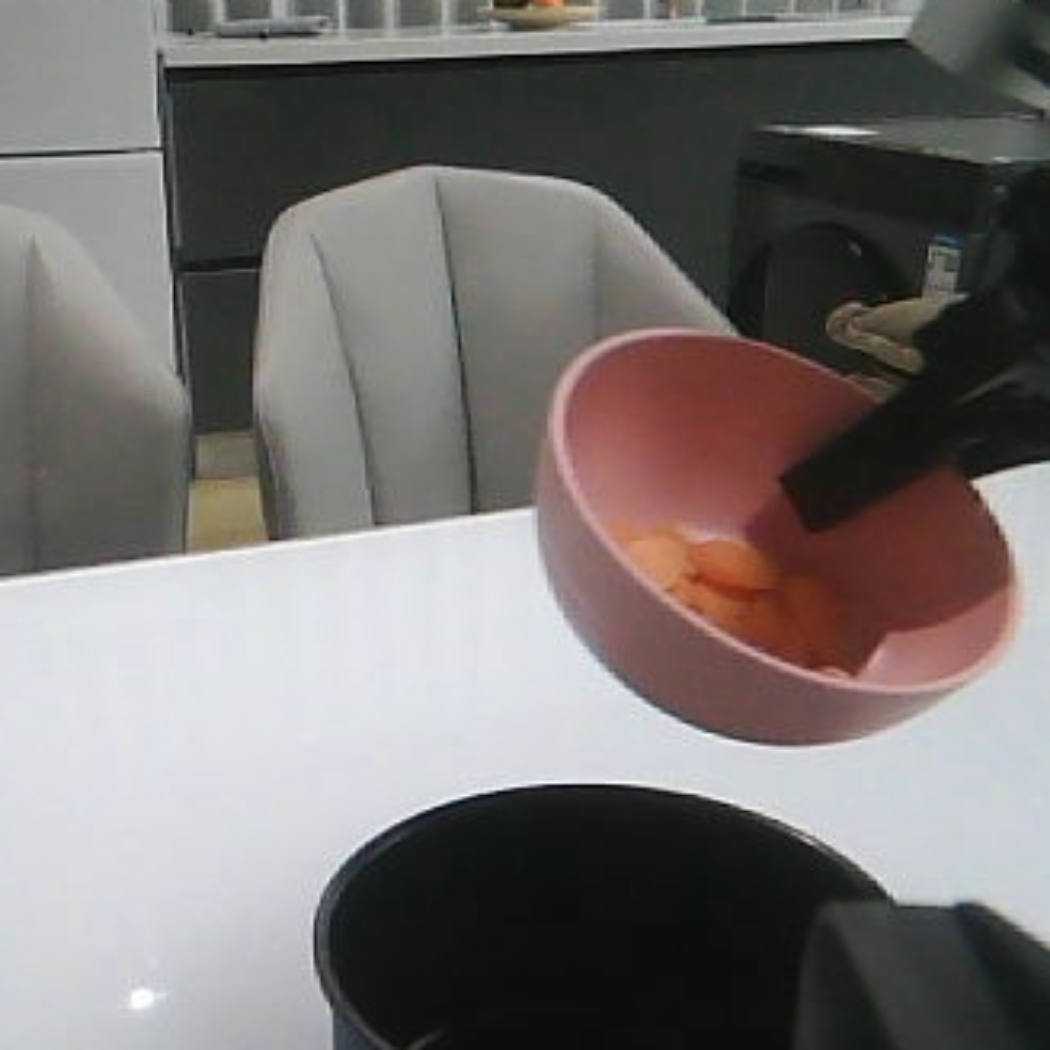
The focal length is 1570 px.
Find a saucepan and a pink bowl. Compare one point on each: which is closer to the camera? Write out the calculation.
Saucepan: at (555, 965), depth: about 54.0 cm
Pink bowl: at (677, 424), depth: about 46.3 cm
Compare the depths: 46.3 < 54.0
Closer: pink bowl
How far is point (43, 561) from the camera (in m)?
1.402
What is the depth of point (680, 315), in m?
1.452
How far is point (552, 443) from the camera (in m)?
0.408
